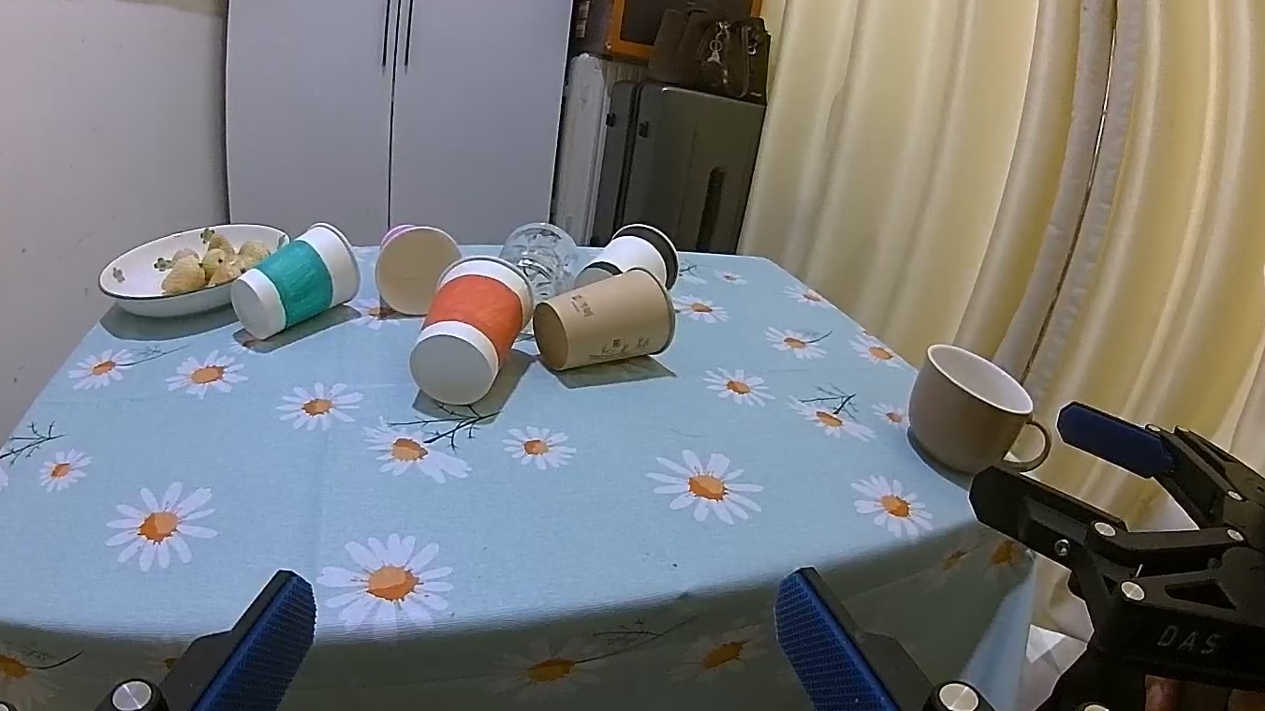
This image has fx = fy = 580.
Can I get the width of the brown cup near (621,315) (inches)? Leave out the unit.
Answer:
2.2
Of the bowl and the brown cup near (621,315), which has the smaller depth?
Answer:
brown cup
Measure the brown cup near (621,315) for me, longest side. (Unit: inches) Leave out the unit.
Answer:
4.0
